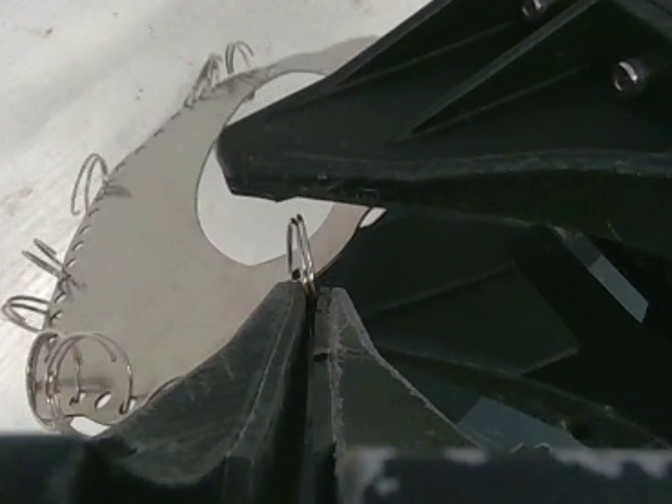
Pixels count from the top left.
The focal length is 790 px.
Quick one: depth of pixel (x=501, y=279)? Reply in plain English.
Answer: From the lens, pixel (x=501, y=279) is about 18.1 cm away.
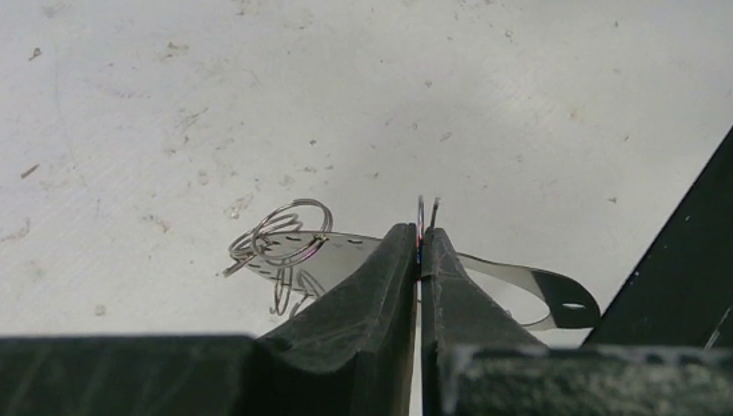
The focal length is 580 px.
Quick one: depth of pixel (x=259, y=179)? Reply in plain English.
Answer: From the lens, pixel (x=259, y=179) is about 39.8 cm away.
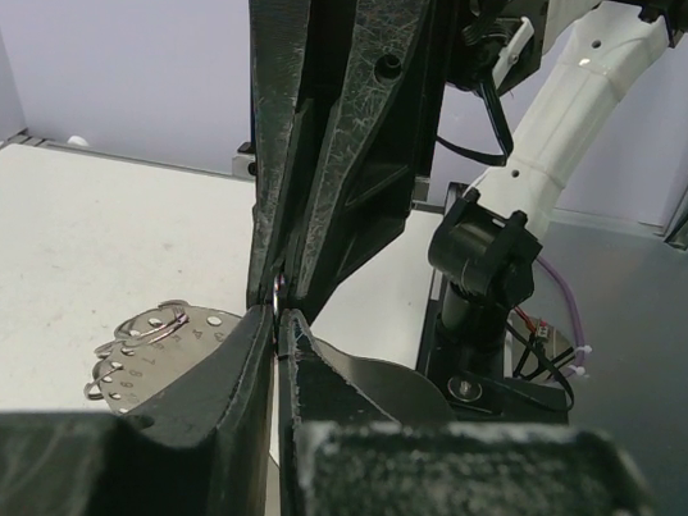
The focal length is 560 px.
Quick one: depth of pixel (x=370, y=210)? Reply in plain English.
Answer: From the lens, pixel (x=370, y=210) is about 18.8 cm away.
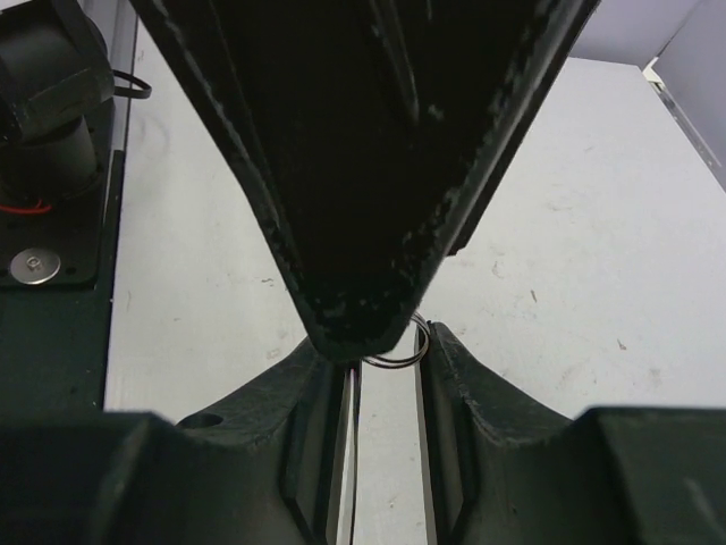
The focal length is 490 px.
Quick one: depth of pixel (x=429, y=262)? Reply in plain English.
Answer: From the lens, pixel (x=429, y=262) is about 6.4 cm away.
